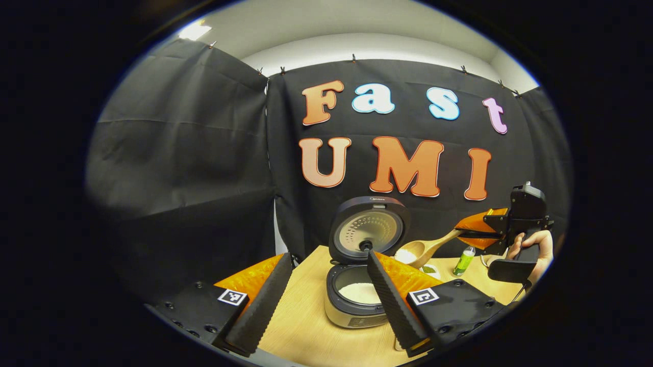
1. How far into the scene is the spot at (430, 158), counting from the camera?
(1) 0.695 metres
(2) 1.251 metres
(1)
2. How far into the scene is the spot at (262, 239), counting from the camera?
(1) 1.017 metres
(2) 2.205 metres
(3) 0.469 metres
(1)
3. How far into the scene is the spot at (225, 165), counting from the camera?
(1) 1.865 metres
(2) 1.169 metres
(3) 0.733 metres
(3)
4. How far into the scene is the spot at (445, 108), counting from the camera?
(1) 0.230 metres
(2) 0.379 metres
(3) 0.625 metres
(3)
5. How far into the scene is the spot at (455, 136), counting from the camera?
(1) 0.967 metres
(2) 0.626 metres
(2)
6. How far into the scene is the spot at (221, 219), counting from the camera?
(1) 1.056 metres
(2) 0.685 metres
(2)
